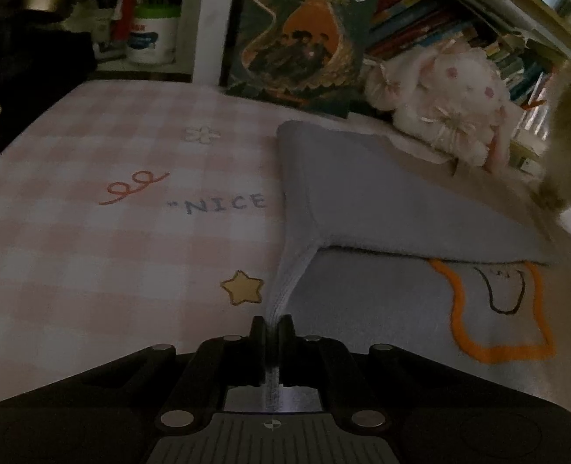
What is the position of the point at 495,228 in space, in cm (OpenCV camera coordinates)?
(22.0, -0.5, 28.7)

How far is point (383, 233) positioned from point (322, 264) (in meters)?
0.057

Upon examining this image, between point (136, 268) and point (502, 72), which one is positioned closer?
point (136, 268)

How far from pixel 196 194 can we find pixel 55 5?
18.37 inches

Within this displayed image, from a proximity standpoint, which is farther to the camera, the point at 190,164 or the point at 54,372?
the point at 190,164

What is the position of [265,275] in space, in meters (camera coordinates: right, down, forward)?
(-0.013, 0.028, 0.209)

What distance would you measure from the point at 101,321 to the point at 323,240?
14.5cm

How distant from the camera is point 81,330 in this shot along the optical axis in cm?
14.9

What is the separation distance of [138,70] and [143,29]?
0.074 meters

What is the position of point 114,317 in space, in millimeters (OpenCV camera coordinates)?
(-97, 48, 161)

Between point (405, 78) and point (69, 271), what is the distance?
45.5 centimetres

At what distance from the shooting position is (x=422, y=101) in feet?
1.318

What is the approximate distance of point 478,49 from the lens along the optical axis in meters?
0.344

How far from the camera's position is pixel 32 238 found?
180 millimetres

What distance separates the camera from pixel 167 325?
0.168 meters

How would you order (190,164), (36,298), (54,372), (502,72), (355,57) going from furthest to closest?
(502,72) → (355,57) → (190,164) → (36,298) → (54,372)

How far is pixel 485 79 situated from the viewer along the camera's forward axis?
0.353m

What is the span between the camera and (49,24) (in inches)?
14.17

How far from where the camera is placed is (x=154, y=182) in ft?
0.822

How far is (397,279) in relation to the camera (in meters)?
0.208

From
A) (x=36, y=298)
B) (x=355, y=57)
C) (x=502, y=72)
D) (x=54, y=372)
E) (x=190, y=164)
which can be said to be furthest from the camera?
(x=502, y=72)

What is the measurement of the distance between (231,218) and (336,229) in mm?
80
